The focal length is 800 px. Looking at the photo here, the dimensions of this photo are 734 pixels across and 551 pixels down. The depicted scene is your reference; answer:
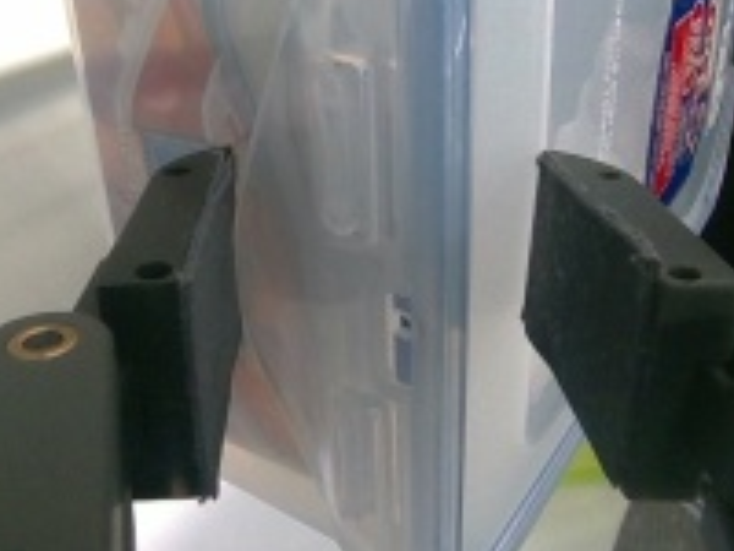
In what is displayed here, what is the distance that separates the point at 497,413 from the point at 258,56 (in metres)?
0.079

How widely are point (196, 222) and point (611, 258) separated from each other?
48 mm

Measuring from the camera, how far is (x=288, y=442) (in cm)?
16.2

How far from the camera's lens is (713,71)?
225mm

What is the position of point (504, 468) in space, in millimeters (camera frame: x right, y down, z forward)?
(28, 39, 166)

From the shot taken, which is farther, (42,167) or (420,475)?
(42,167)

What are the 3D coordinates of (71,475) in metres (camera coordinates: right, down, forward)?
(-0.022, 0.015, 0.060)

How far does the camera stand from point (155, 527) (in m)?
0.328

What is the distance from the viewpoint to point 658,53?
190 millimetres

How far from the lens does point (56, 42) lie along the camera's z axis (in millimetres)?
447

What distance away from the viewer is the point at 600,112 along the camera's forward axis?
171 mm

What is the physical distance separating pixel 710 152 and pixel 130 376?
0.208m

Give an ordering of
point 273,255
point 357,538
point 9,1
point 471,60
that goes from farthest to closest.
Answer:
point 9,1 > point 357,538 > point 273,255 > point 471,60

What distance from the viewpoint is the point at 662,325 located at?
84 mm

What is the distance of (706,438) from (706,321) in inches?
0.51

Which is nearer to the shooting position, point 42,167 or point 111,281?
point 111,281

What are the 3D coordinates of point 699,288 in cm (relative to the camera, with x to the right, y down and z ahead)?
(3.3, 0.1, 8.2)

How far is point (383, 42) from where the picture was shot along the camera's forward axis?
101 mm

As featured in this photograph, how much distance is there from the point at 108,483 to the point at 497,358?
9.5 cm

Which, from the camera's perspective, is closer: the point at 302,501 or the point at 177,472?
the point at 177,472

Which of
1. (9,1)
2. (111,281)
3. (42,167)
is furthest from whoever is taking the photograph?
(9,1)

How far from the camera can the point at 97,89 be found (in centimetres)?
15.7

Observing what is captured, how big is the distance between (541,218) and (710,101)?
0.139 m
